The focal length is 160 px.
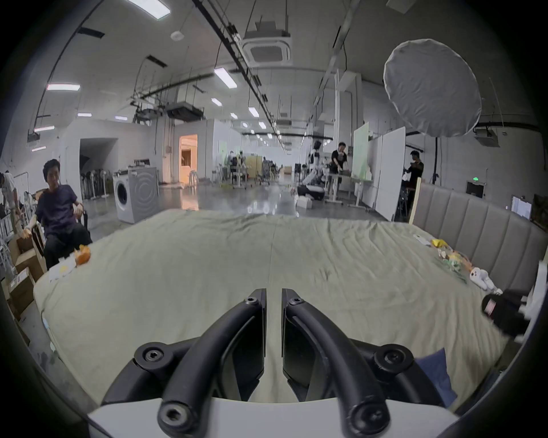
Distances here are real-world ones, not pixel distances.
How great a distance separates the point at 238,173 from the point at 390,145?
4689 mm

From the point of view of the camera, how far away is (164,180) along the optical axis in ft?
19.373

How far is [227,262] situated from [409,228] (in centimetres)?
120.3

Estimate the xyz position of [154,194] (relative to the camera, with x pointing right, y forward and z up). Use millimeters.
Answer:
(-1930, 2147, 413)

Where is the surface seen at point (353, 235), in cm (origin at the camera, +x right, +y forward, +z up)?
(41.2, 78.3, -8.4)

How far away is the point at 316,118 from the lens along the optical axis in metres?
6.353

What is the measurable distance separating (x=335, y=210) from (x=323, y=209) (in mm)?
263

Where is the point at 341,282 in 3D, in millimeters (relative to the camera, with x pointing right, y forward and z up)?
(201, 438, -190)

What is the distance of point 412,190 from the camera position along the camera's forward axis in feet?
9.705

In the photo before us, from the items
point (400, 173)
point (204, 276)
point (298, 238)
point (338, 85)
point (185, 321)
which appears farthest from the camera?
point (338, 85)

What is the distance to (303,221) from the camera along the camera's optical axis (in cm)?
95.4

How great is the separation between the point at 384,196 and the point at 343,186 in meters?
2.417

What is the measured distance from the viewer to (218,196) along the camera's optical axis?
4.150 m

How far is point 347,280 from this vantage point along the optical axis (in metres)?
0.448

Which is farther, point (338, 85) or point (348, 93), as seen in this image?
point (348, 93)

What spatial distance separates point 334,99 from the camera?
205.85 inches

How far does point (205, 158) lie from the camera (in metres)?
6.303

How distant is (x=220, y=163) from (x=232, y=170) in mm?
1050

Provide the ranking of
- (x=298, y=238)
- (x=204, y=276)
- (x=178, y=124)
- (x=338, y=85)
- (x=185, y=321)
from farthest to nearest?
(x=178, y=124)
(x=338, y=85)
(x=298, y=238)
(x=204, y=276)
(x=185, y=321)

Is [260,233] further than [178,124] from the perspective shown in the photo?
No

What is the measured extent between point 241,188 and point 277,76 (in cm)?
487.6

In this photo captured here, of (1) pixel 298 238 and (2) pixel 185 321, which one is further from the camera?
(1) pixel 298 238

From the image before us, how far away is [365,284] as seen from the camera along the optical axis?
16.58 inches
